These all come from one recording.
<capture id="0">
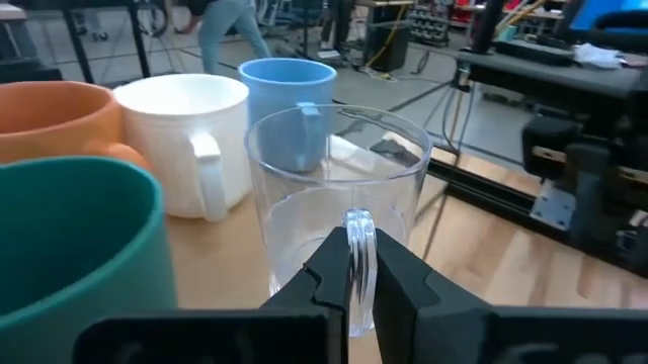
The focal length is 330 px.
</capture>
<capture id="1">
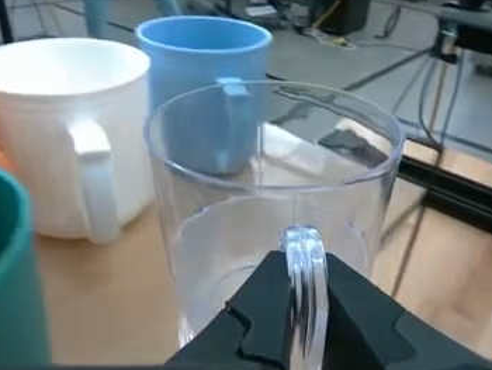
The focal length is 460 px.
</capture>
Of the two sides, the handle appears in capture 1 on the left.
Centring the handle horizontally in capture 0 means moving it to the right.
